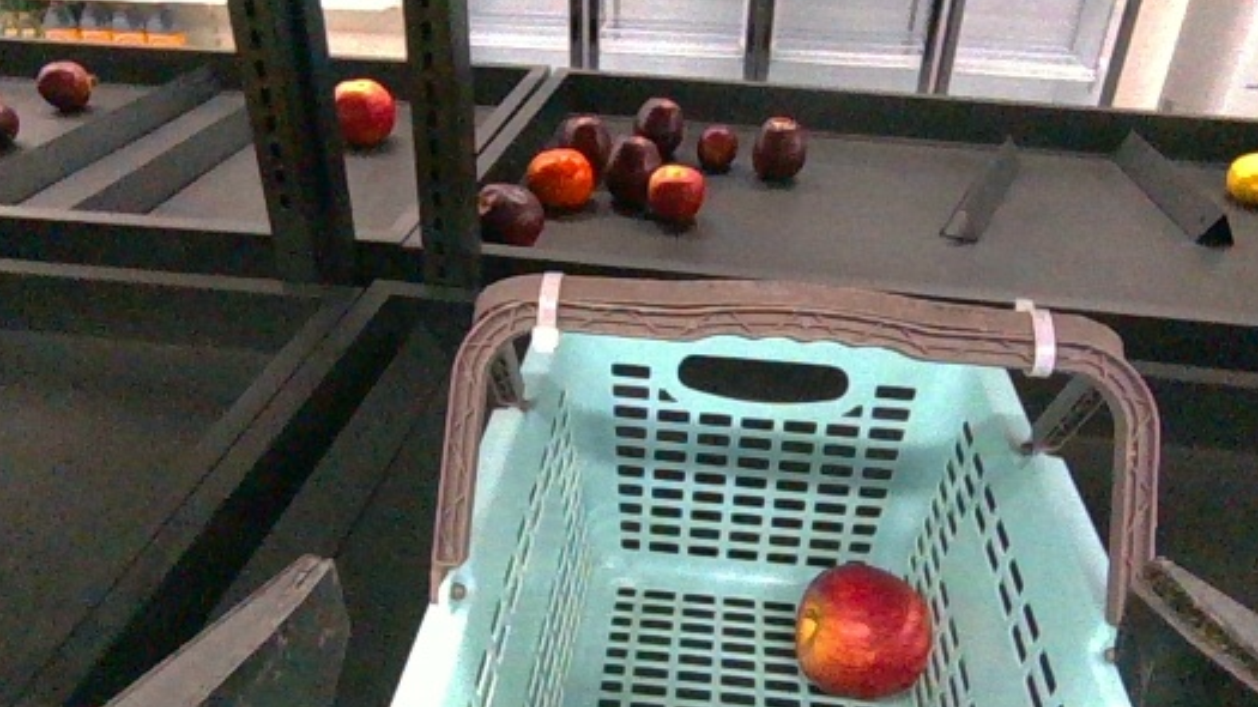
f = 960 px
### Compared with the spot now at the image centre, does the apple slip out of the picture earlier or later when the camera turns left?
earlier

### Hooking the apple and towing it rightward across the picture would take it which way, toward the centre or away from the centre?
away from the centre

